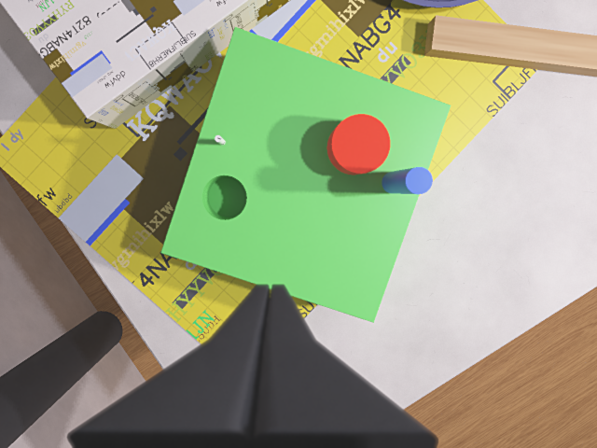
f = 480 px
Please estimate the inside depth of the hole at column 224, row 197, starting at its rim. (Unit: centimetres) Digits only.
3.2
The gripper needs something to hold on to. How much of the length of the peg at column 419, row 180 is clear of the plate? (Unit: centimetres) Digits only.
6.3
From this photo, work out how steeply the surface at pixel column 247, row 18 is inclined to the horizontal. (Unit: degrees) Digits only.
90
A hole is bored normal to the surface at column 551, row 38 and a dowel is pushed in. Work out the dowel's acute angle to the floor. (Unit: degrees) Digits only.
90
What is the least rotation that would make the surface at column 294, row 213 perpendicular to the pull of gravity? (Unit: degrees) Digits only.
0
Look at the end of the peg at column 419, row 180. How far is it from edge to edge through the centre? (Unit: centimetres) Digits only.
1.6
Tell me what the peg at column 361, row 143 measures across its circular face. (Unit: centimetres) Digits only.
3.8
